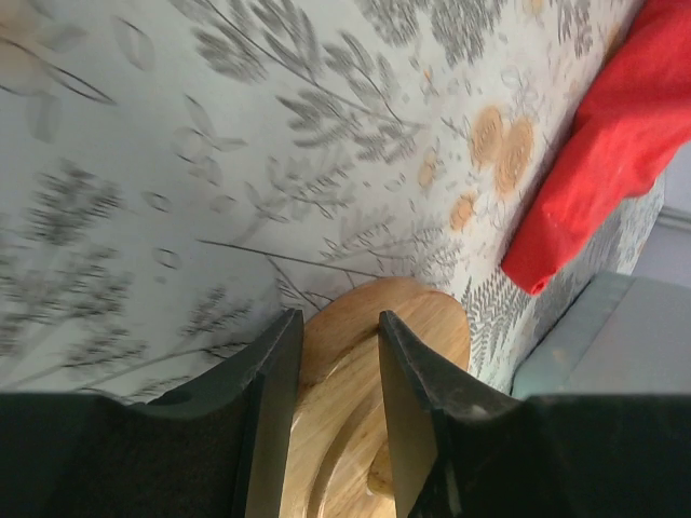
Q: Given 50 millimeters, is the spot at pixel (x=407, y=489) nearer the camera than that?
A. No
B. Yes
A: A.
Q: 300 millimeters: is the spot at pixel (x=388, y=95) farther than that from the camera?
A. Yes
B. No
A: B.
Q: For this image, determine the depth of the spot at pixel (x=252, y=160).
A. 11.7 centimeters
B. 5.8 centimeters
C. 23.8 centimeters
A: A.
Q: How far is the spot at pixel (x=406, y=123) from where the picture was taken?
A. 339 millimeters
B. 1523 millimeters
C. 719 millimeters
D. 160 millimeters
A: D.
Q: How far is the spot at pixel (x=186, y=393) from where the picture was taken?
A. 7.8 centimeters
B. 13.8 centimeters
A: A.
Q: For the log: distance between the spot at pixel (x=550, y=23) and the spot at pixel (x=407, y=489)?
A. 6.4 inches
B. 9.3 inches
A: B.
